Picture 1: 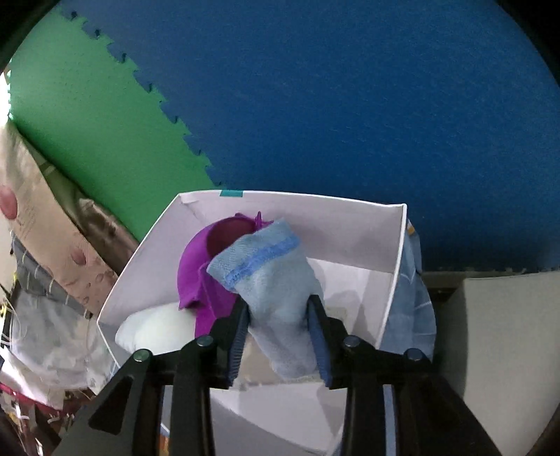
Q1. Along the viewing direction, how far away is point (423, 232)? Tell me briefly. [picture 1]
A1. Roughly 323 millimeters from the viewpoint.

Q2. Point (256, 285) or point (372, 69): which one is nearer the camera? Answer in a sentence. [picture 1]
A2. That's point (256, 285).

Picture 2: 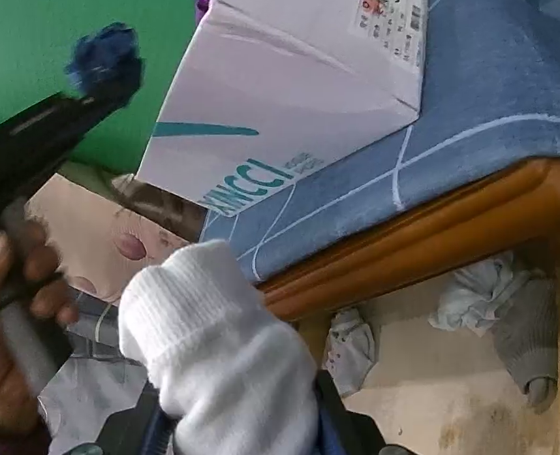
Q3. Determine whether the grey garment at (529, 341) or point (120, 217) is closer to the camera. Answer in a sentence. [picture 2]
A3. The grey garment at (529, 341) is in front.

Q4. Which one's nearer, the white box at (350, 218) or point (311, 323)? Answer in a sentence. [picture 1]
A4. I'd say point (311, 323).

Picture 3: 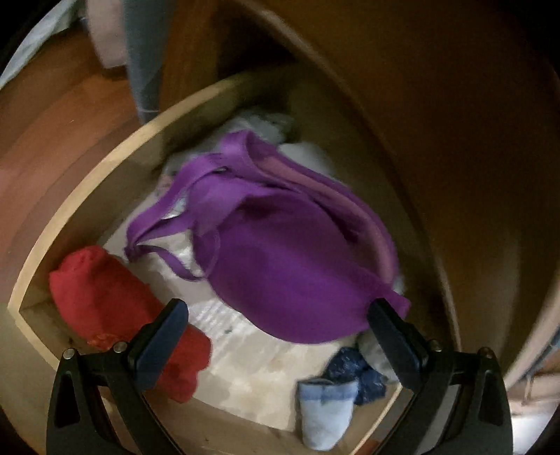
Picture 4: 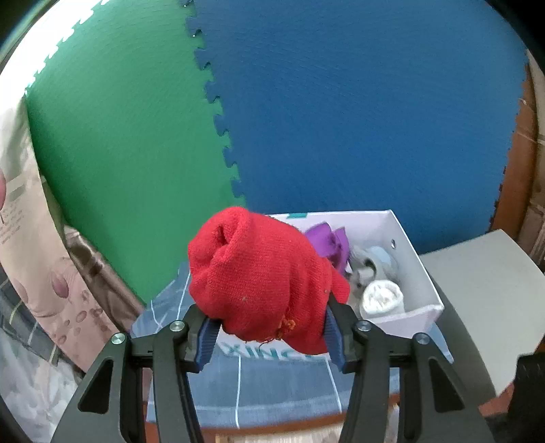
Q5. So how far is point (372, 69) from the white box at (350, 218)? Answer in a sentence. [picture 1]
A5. It comes to 164 millimeters.

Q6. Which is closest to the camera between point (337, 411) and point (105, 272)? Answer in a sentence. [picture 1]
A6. It's point (337, 411).

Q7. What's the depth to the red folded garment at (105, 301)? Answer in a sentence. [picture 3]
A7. The camera is 82 millimeters from the red folded garment at (105, 301).

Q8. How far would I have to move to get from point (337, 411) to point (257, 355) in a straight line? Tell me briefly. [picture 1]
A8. roughly 108 millimeters

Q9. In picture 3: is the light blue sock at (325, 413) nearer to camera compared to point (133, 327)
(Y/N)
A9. N

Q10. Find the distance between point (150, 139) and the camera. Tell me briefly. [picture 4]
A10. 372 millimeters or so.

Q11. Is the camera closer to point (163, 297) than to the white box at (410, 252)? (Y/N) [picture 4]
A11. N

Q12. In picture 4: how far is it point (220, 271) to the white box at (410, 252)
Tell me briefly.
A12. approx 291 millimeters

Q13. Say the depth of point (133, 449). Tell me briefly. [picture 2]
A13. 78 millimeters.

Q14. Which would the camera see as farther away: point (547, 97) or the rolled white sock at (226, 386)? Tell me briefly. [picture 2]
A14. Looks like point (547, 97).

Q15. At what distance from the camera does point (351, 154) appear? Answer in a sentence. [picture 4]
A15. The camera is 409 millimeters from point (351, 154).

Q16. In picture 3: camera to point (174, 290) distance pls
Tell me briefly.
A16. Estimated at 151 millimeters.

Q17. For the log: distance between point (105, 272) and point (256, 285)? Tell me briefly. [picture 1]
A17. Best guess: 727 millimeters.

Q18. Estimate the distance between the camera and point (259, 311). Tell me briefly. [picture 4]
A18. Approximately 73 millimeters.

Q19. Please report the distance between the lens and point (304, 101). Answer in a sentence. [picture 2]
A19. It's roughly 203 millimeters from the lens.

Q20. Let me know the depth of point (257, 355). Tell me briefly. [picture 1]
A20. Looks like 217 millimeters.

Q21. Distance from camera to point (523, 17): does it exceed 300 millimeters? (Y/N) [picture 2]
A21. N

